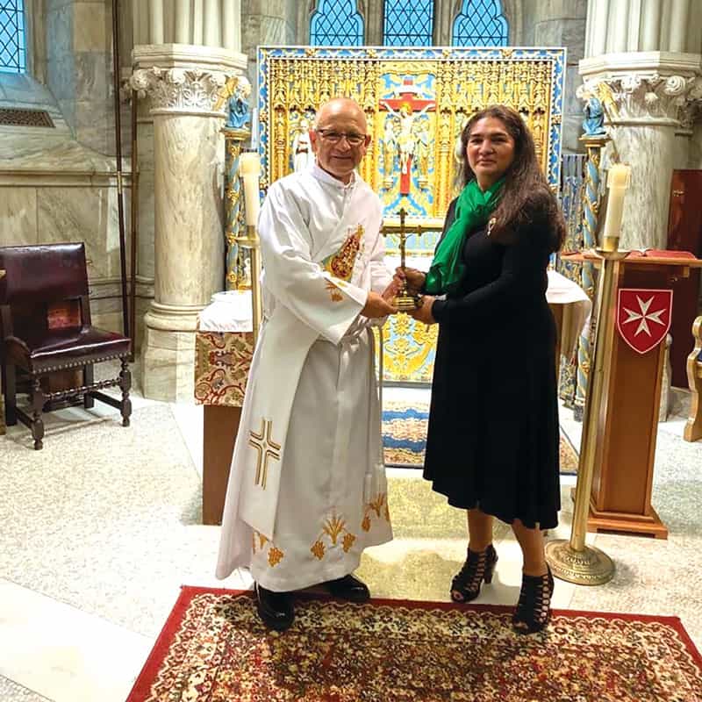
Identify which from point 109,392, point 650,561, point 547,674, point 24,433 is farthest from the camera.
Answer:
point 109,392

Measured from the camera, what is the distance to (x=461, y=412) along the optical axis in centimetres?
277

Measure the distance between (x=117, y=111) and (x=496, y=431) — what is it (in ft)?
15.6

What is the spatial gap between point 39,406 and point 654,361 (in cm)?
318

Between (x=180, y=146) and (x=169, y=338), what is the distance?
126 cm

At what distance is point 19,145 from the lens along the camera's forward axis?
19.8ft

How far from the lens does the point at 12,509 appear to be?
12.5ft

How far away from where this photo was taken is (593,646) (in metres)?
2.79

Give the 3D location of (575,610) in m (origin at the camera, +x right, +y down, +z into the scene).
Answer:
(0.80, 0.93, 3.03)

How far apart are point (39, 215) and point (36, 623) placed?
13.2 feet

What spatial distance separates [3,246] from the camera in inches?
236

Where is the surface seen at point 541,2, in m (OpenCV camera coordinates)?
(1.48, -2.71, 6.57)

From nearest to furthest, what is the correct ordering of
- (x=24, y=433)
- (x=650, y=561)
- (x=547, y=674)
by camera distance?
(x=547, y=674)
(x=650, y=561)
(x=24, y=433)

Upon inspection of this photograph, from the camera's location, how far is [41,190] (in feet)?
20.2

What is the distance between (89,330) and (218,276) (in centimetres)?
104

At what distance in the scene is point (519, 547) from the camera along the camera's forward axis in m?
3.59

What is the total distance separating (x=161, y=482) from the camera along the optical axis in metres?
4.18

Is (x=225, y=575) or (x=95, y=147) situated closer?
(x=225, y=575)

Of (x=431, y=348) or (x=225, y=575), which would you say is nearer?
(x=225, y=575)

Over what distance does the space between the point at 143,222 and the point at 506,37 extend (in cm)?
333

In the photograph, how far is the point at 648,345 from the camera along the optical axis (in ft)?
11.7

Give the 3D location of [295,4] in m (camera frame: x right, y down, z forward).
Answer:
(-0.46, -2.86, 6.98)
